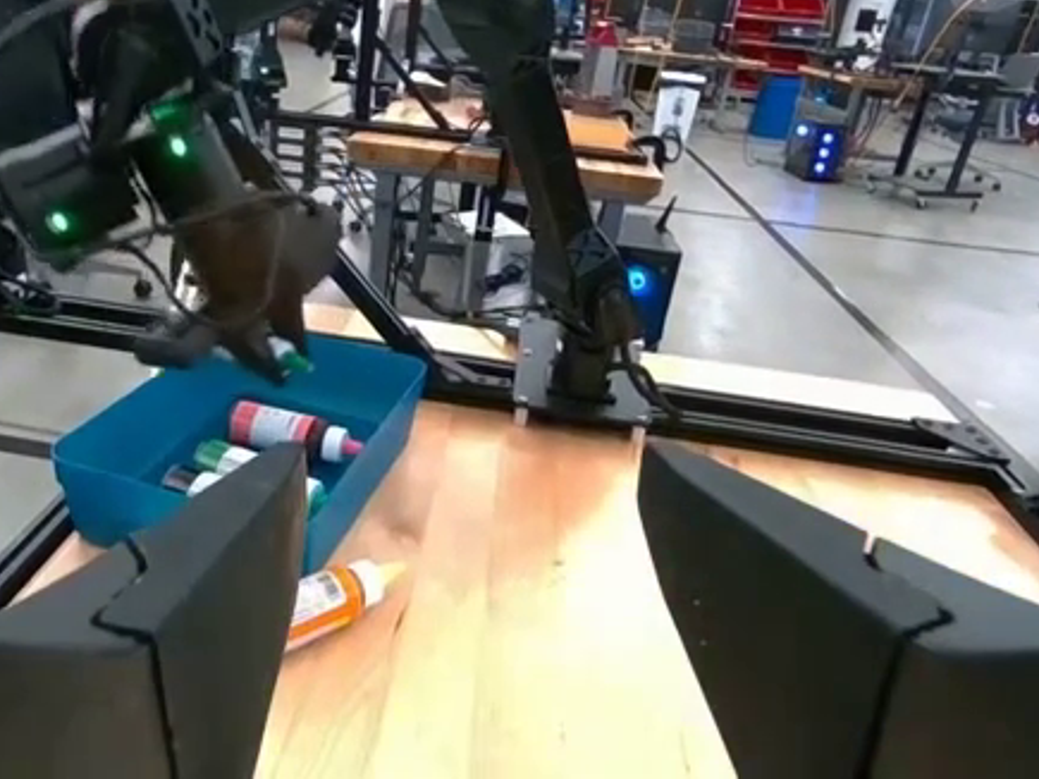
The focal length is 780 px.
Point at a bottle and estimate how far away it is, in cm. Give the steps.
Position in the image: (342, 591)
Edge pixels: (328, 569), (352, 621)
Size in the image = √((352 - 328)² + (621 - 569)²) = 57 px
Real size ≈ 3.3 cm
Depth = focal length · real size / size in the image = 780 · 3.3 / 57 = 45.2 cm
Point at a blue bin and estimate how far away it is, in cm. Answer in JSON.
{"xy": [357, 388], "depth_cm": 69.1}
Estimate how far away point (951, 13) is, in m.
4.790
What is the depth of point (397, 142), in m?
1.971
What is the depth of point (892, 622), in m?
0.060
